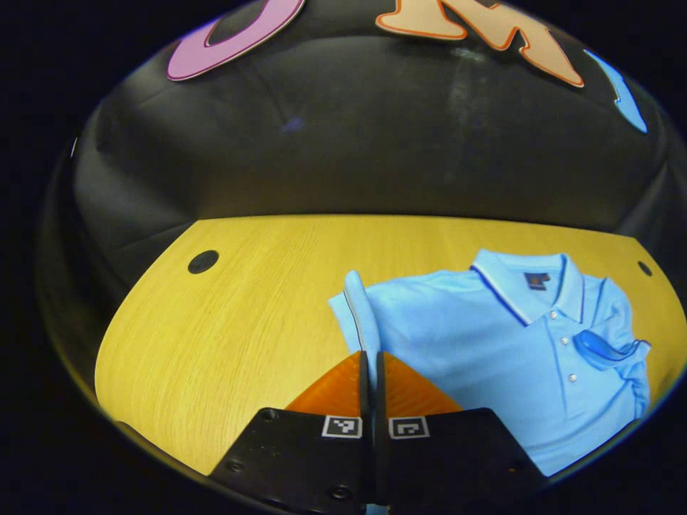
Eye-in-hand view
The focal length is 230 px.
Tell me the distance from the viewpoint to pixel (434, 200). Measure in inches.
~11.6 in
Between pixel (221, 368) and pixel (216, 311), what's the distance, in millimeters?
~72 mm
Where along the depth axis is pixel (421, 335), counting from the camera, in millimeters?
~165 mm
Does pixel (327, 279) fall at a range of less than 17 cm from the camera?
no
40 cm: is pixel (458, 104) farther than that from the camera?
no
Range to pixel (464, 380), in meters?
~0.127 m
